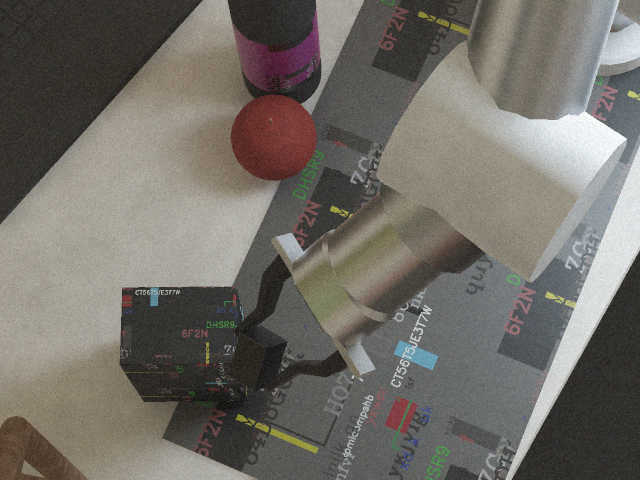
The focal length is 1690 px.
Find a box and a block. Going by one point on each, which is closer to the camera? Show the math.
Box: at (181, 342), depth ≈ 139.0 cm
Block: at (257, 357), depth ≈ 120.7 cm
Comparison: 120.7 < 139.0
Closer to the camera: block
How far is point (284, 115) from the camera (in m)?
1.53
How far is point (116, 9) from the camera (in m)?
1.64
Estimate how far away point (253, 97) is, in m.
1.61
